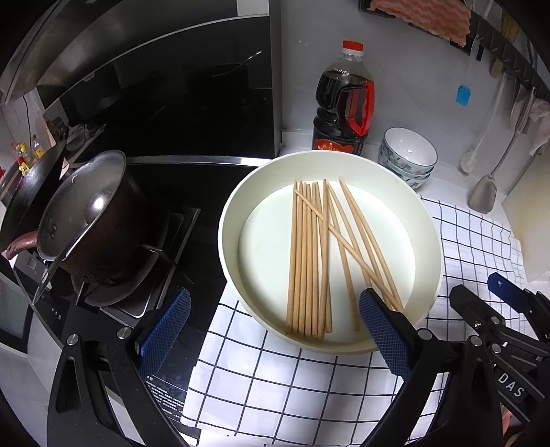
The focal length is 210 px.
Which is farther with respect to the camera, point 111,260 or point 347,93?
point 347,93

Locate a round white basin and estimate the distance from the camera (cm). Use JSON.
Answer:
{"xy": [230, 220], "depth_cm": 26.5}

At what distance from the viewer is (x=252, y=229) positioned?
0.30 m

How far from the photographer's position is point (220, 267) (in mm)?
301

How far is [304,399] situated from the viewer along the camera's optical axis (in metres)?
0.19

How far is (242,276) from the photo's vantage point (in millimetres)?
265

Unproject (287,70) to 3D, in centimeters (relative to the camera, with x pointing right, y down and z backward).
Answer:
(2.4, -30.8, -32.2)

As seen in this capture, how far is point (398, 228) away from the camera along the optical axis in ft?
0.98

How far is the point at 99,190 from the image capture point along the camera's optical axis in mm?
274

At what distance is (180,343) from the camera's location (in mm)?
233

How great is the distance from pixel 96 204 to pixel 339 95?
44.3 centimetres

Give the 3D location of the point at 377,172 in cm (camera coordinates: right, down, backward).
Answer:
(16.6, -9.3, -30.6)

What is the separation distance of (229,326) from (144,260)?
0.15 meters

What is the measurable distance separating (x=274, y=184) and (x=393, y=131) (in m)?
0.27

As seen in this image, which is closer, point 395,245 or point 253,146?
point 395,245

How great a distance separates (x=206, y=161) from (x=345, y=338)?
42.8 cm

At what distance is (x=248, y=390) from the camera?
7.72 inches

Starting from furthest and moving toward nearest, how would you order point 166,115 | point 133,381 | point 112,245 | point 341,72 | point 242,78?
point 166,115, point 242,78, point 341,72, point 112,245, point 133,381

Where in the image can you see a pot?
(86, 213)
